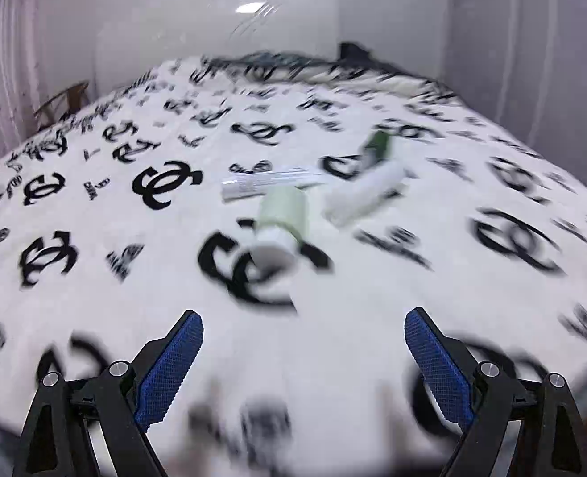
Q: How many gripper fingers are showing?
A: Two
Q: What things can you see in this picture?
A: A few small bottle-like or tube-like items on a white cloth with a black print, and two black gripper fingers with blue pads.
Q: If I'm looking through this camera, how far away is the pale green bottle near 281,223, in cm? No need to be exact. Tell me briefly.
A: About 22 cm from the camera.
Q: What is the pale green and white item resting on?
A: It is resting on a white fabric surface with a black printed pattern.
